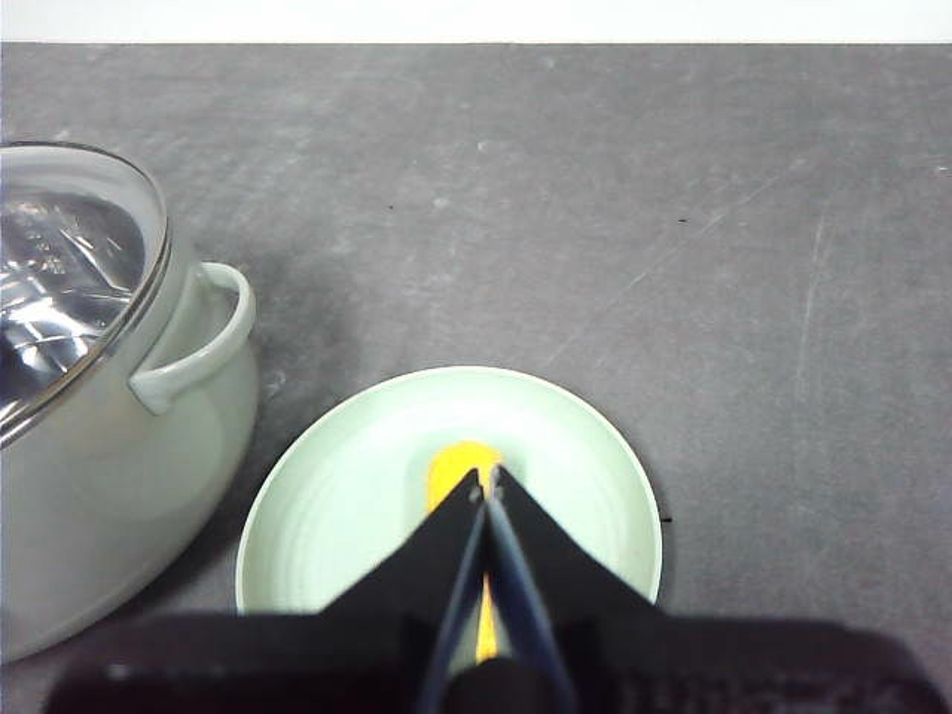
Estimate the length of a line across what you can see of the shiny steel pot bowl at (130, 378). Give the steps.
Physical size ≈ 21.2 cm
Opposite edges: (128, 162), (128, 597)
Size in the image = 597 - 162 = 435 px
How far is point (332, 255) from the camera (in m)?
0.505
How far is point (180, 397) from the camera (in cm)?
29.1
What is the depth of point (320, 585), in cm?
32.8
